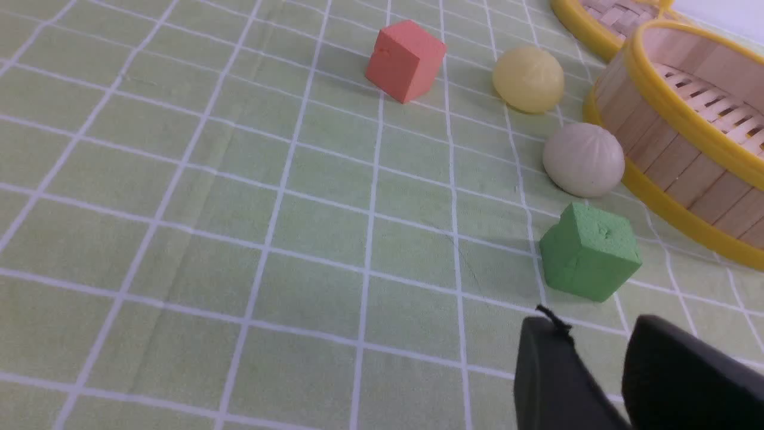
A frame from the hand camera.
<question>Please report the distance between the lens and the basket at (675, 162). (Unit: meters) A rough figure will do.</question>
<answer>0.35 m.</answer>
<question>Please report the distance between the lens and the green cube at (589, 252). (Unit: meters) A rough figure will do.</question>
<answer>0.27 m.</answer>
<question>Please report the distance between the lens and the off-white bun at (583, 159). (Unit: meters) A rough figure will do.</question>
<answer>0.34 m.</answer>
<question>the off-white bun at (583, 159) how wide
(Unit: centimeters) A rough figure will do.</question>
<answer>5 cm.</answer>
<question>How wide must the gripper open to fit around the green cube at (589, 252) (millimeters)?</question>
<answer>50 mm.</answer>
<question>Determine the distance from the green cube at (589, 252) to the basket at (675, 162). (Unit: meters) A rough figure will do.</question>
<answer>0.13 m.</answer>
